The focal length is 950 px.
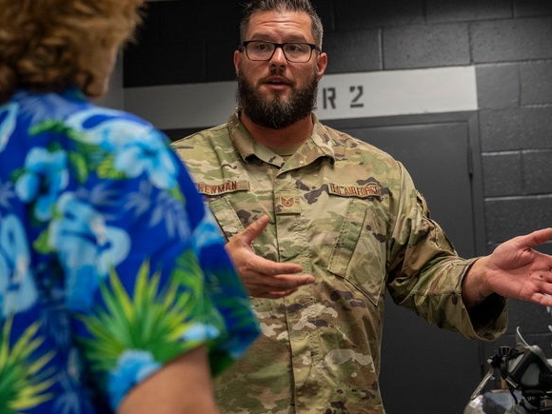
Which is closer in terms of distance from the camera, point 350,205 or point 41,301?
point 41,301

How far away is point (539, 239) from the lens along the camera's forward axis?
1.79m

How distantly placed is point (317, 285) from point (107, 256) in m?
1.26

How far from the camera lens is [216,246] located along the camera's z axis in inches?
32.5

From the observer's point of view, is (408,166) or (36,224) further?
(408,166)

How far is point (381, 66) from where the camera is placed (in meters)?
4.62

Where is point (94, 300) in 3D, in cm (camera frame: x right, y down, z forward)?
(-14, 7, 76)

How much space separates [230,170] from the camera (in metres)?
2.11

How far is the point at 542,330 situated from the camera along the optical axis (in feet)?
14.2

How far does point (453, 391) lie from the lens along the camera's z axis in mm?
4289

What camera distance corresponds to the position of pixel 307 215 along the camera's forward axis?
2.06 metres

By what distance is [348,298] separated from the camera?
6.54 feet

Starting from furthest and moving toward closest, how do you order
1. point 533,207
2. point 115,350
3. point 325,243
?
point 533,207 > point 325,243 > point 115,350

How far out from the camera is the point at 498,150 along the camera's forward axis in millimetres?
4488

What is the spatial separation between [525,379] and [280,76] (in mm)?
903

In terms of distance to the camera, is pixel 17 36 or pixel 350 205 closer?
pixel 17 36

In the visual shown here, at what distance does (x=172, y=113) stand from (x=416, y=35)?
1.27 m

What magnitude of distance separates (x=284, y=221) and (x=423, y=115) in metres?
2.64

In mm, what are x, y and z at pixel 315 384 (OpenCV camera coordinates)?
(80, 356, 1924)

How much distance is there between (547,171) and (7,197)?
3965 mm

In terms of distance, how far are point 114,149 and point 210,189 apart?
1285 millimetres

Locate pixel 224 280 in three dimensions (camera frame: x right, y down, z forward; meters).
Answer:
(-0.05, 0.06, 0.83)

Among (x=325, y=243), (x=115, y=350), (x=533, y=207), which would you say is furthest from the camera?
(x=533, y=207)
